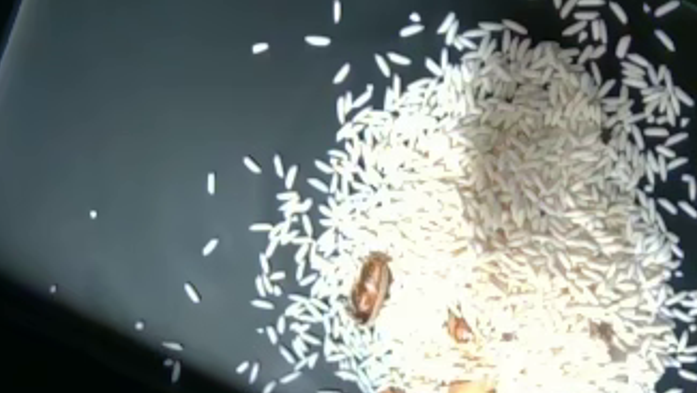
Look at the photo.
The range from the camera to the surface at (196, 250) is 0.216m.
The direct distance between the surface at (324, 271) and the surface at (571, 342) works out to 0.074m.
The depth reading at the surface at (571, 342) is 0.189m.
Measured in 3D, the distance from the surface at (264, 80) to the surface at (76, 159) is 0.062m.
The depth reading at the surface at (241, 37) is 0.205m.
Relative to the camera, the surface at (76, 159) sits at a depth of 0.221m.
